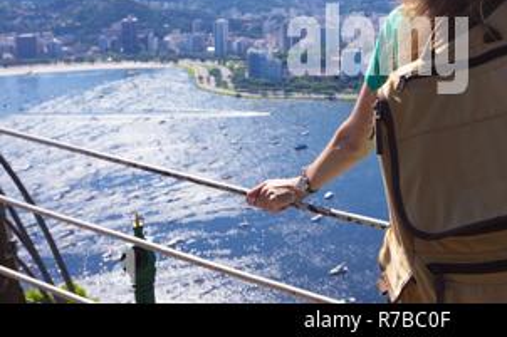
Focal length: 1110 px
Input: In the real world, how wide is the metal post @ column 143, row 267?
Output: The real width of the metal post @ column 143, row 267 is roughly 0.06 m.
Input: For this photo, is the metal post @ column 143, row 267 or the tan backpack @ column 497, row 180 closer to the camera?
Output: Looking at the metal post @ column 143, row 267 and the tan backpack @ column 497, row 180, what sits nearer the lens is the tan backpack.
